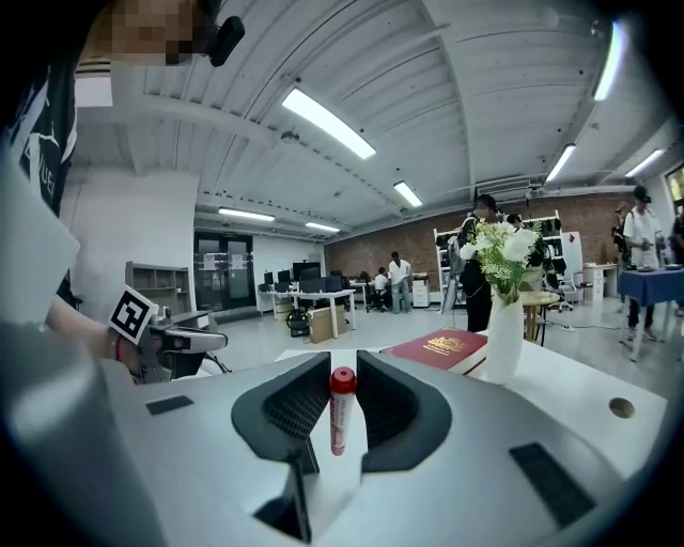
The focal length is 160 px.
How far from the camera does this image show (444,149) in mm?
1964

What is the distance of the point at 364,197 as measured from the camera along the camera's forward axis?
3.634 meters

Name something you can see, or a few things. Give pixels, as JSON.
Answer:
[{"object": "pen", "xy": [341, 411]}]

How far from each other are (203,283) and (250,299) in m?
1.469

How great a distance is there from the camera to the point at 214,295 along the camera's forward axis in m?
3.903

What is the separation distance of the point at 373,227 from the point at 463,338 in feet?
16.685

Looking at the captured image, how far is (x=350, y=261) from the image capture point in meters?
5.602

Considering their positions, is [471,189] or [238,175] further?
[471,189]

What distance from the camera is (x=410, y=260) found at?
447.8 cm

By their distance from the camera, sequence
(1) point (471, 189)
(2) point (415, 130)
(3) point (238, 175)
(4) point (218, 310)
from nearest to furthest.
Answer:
(2) point (415, 130) → (3) point (238, 175) → (1) point (471, 189) → (4) point (218, 310)

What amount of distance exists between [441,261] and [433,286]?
802mm

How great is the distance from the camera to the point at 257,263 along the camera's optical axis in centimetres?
446.6

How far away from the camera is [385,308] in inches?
166.36

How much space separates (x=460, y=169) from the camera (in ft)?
7.967

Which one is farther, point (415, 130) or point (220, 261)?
point (220, 261)

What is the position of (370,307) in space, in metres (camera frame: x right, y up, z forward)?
(0.778, -0.997, 4.481)

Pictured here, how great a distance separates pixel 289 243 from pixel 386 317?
3.655 m

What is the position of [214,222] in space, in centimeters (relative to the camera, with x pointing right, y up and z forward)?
(-344.3, 132.3, 356.3)
